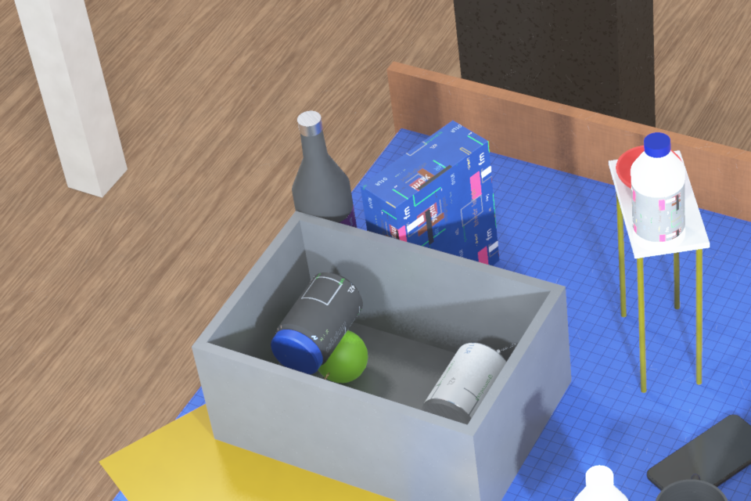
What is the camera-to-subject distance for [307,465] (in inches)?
98.87

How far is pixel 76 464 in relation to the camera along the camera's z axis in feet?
12.149

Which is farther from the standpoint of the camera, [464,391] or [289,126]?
[289,126]

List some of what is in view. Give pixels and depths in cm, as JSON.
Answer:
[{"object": "box", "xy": [438, 196], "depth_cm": 258.6}, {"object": "jar", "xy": [317, 322], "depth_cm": 250.9}]

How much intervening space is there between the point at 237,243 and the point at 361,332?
4.725ft

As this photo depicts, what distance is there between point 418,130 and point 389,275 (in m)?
0.429

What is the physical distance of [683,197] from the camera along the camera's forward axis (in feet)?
7.641

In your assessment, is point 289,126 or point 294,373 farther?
point 289,126

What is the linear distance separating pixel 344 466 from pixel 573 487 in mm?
279

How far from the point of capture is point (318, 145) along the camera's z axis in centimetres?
255.6

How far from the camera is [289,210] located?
13.589 ft

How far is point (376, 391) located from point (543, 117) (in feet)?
1.596

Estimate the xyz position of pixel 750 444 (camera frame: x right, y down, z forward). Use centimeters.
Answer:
(45.6, 23.5, 246.1)

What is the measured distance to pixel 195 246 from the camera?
13.433 ft

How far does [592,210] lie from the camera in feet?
9.201

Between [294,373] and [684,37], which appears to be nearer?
[294,373]

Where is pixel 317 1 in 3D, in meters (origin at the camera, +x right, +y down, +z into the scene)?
(-0.134, -0.571, 4.653)

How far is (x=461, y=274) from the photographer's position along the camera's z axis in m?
2.520
